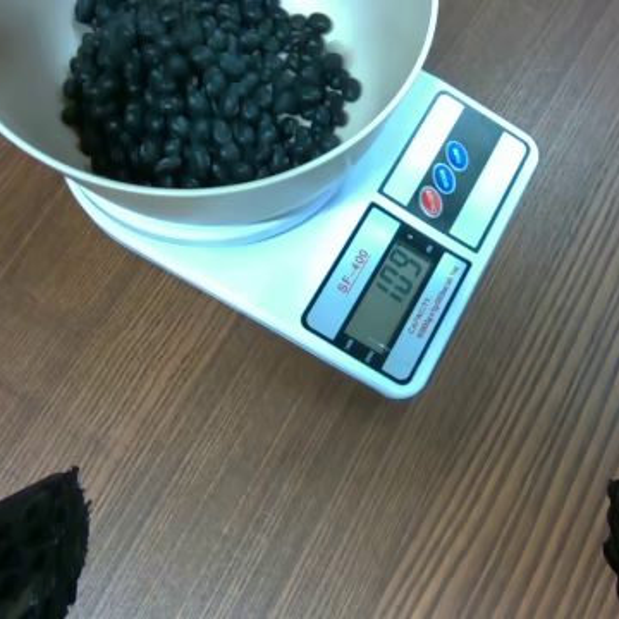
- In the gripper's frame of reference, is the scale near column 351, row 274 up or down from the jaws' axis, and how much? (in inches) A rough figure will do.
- 1 inch down
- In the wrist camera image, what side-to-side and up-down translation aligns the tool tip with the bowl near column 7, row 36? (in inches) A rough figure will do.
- 5 inches left; 3 inches up
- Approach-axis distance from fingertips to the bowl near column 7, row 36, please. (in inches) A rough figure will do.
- Roughly 6 inches
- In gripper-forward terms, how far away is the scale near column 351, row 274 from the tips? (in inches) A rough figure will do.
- Roughly 6 inches
